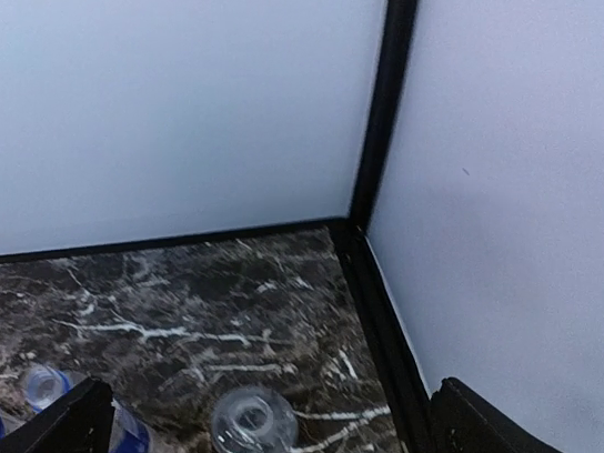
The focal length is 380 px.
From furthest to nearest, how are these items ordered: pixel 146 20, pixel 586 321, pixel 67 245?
pixel 67 245 > pixel 146 20 > pixel 586 321

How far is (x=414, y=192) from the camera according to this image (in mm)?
493

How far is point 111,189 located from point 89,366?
248 mm

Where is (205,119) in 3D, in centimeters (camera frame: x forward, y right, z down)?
(45.0, -11.9, -13.3)

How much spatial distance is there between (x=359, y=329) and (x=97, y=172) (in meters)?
0.41

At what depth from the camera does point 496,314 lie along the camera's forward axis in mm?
355

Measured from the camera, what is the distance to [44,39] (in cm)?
32.2

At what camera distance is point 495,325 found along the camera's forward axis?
1.168ft

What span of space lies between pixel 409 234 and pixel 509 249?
195mm

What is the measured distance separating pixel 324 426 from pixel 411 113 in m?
0.40

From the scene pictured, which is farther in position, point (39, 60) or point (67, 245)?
point (67, 245)

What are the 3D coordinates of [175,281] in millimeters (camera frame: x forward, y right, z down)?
(524, -180, 80)

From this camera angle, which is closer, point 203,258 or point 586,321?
point 586,321

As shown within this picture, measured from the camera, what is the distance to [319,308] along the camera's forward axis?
0.52m

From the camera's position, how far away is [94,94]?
388mm

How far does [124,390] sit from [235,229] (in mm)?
297

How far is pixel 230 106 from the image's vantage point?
44.4cm

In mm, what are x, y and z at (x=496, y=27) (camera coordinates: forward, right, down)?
(299, 191, -187)

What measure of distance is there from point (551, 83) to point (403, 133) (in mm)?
244

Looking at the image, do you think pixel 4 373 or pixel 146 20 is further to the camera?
pixel 4 373

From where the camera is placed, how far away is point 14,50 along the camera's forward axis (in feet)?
1.04

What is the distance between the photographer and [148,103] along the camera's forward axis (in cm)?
41.5

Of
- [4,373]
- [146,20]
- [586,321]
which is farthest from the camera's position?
[4,373]
